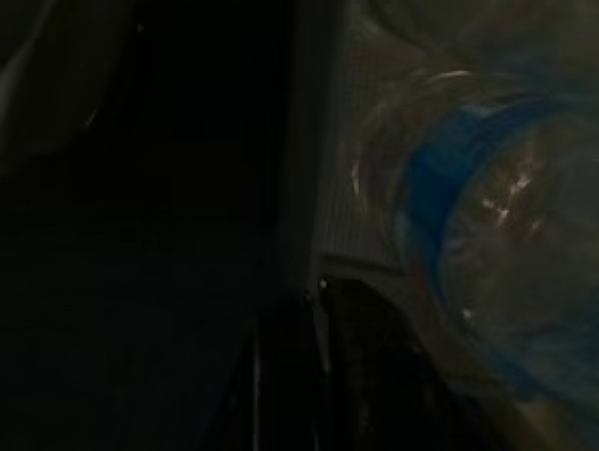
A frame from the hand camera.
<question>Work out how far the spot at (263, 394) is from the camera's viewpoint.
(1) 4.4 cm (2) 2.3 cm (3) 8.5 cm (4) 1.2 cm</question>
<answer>3</answer>
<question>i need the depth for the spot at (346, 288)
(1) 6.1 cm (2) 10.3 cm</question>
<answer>2</answer>
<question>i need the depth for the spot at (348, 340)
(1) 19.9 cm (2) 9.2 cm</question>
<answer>2</answer>
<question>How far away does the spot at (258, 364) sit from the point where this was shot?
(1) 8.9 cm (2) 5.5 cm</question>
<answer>1</answer>
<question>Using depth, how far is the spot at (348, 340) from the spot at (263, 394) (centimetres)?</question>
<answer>1.2 cm</answer>
